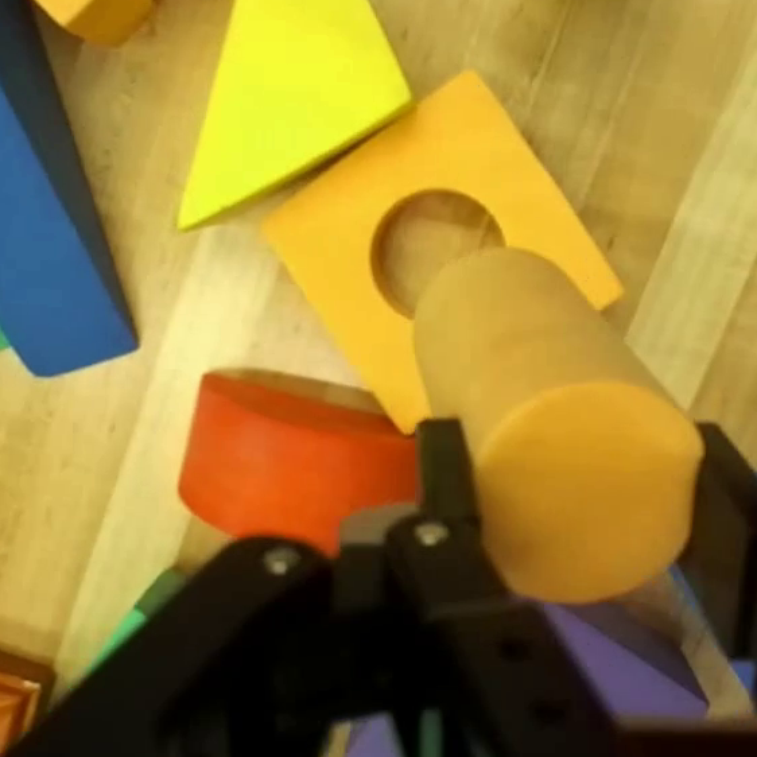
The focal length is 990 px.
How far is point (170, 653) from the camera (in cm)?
10.0
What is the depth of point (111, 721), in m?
0.090
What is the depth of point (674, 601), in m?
0.310
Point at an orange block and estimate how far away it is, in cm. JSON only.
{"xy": [455, 148], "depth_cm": 27.3}
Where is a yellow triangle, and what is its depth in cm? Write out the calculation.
Location: (313, 90)
Edge pixels: (223, 53), (408, 101)
Apparent span = √((408 - 223)² + (101 - 53)²) = 191 px
Actual span ≈ 5.0 cm
Depth = focal length × actual span / apparent span = 990 × 5.0 / 191 = 25.9 cm
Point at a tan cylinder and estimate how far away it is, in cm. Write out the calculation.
Location: (587, 447)
Edge pixels: (473, 453), (656, 381)
Apparent span = √((656 - 473)² + (453 - 381)²) = 197 px
Actual span ≈ 3.0 cm
Depth = focal length × actual span / apparent span = 990 × 3.0 / 197 = 15.1 cm
